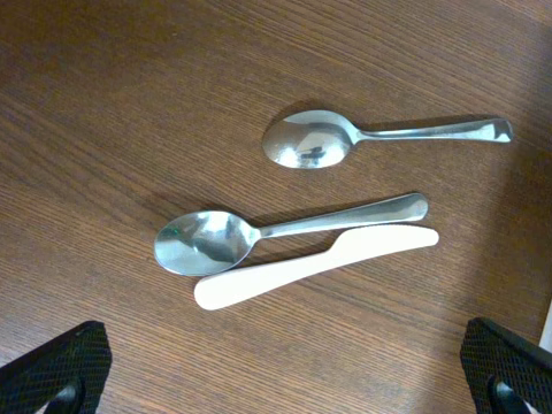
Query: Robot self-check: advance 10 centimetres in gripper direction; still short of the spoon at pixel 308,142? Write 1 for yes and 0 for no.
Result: 1
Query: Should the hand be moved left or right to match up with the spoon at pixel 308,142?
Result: Right, as far as I can tell.
